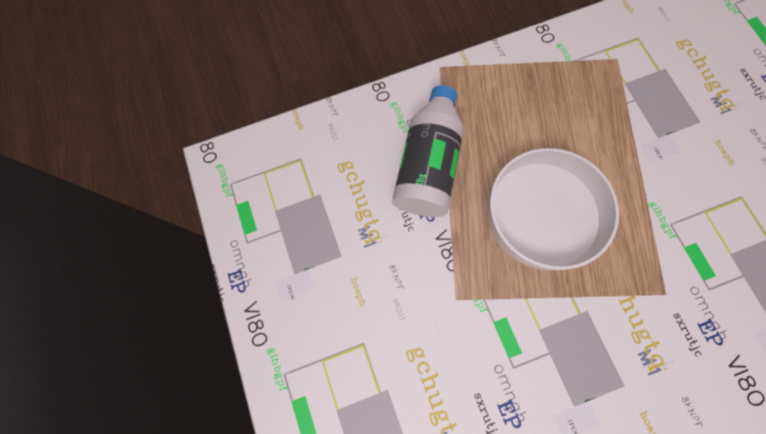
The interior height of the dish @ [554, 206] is 29 millimetres.
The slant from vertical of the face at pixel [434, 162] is 80 degrees.
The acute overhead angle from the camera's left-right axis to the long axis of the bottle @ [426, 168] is 77 degrees.
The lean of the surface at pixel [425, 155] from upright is 79 degrees.
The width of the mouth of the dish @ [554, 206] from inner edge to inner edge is 124 millimetres.
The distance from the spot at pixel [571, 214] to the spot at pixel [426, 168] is 175 millimetres.
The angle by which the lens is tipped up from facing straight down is 15 degrees.
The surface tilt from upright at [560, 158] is 5 degrees.
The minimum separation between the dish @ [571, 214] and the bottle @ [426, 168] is 40 millimetres.
